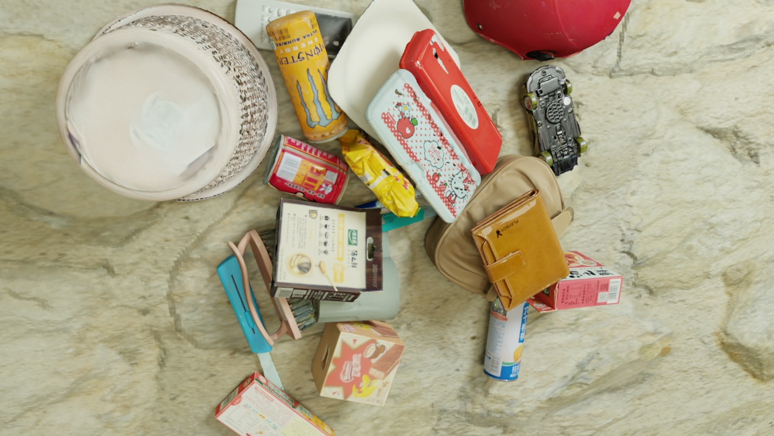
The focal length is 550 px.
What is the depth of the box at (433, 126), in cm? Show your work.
Edge pixels: (404, 50), (490, 172)
True span ≈ 18.4 cm
Span in pixels = √((490 − 404)² + (172 − 50)²) = 149 px
Depth = focal length × true span ÷ span in pixels = 550 × 18.4 ÷ 149 = 67.9 cm
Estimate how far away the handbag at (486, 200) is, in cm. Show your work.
Edge pixels: (443, 275), (552, 170)
True span ≈ 20.8 cm
Span in pixels = √((552 − 443)² + (275 − 170)²) = 151 px
Depth = focal length × true span ÷ span in pixels = 550 × 20.8 ÷ 151 = 75.8 cm
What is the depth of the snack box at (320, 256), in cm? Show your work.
Edge pixels: (275, 249), (382, 249)
True span ≈ 13.0 cm
Span in pixels = 382 − 275 = 107 px
Depth = focal length × true span ÷ span in pixels = 550 × 13.0 ÷ 107 = 66.8 cm
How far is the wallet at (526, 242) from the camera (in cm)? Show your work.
Edge pixels: (502, 207), (537, 293)
True span ≈ 11.9 cm
Span in pixels = √((537 − 502)² + (293 − 207)²) = 93 px
Depth = focal length × true span ÷ span in pixels = 550 × 11.9 ÷ 93 = 70.4 cm
